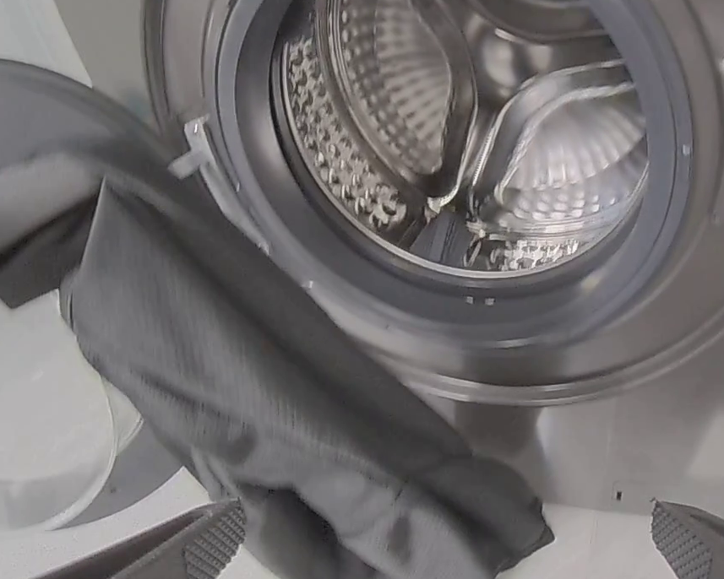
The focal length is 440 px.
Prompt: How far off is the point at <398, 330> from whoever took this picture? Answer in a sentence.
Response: The camera sees the point at <398, 330> at a depth of 39.2 centimeters.

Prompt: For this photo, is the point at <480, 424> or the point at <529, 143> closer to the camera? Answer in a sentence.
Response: Of the point at <480, 424> and the point at <529, 143>, the camera is closer to the point at <480, 424>.

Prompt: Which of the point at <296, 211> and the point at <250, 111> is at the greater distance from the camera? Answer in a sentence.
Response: Between the point at <296, 211> and the point at <250, 111>, the object deeper in the scene is the point at <296, 211>.

